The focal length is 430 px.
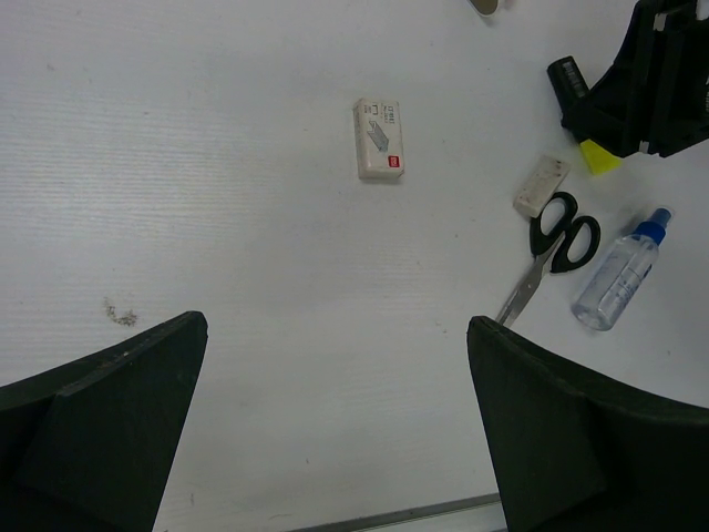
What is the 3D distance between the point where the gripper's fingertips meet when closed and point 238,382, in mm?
149

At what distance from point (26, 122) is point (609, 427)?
31.6 centimetres

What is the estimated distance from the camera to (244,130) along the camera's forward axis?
0.948 feet

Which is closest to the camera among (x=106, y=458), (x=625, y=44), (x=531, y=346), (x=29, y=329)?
(x=106, y=458)

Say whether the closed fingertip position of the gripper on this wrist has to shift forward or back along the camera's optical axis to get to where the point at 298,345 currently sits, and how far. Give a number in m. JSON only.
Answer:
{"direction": "forward", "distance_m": 0.137}

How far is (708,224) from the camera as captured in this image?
41.5 centimetres

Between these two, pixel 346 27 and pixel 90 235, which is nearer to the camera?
pixel 90 235

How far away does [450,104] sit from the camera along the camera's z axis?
340mm

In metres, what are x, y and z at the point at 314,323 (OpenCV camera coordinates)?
(-0.024, 0.034, 0.290)

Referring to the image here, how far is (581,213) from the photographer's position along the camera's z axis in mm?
369

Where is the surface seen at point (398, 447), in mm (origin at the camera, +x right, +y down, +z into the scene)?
(34, 121, 300)

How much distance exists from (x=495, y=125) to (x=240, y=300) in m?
0.244

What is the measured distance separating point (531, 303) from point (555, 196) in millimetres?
91

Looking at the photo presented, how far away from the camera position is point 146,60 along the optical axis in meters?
0.275

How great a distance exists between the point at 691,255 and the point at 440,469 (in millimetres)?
317

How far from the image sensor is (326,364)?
0.952ft

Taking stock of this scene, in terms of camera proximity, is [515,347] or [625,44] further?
[625,44]

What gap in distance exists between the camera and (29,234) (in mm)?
246

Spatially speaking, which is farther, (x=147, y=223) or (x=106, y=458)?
(x=147, y=223)

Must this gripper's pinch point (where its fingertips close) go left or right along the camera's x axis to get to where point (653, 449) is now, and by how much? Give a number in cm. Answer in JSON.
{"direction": "right", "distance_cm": 4.6}

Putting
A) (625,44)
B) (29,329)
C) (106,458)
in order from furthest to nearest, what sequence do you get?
(625,44) → (29,329) → (106,458)

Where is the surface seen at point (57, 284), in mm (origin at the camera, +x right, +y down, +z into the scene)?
(-169, 7, 248)

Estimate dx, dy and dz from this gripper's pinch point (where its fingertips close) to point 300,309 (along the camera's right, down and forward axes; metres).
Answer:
(-0.027, 0.008, 0.139)

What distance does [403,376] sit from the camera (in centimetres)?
30.6

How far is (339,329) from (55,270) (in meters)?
0.174

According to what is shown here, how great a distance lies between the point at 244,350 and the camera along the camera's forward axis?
275mm

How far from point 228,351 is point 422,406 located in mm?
141
